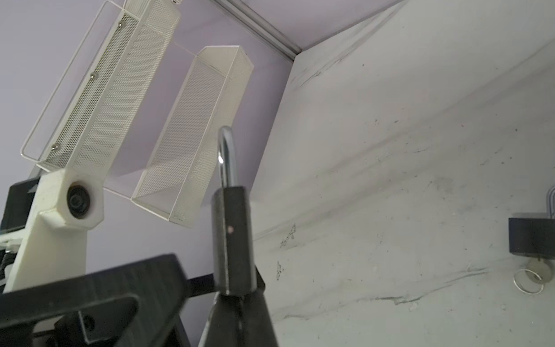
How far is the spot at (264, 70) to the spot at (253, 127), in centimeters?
14.4 centimeters.

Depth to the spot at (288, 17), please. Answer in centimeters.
69.2 centimeters.

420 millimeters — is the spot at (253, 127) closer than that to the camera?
No.

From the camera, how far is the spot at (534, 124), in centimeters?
32.0 centimeters.

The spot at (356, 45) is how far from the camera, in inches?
22.8 inches.

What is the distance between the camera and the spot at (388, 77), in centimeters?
48.7 centimeters.

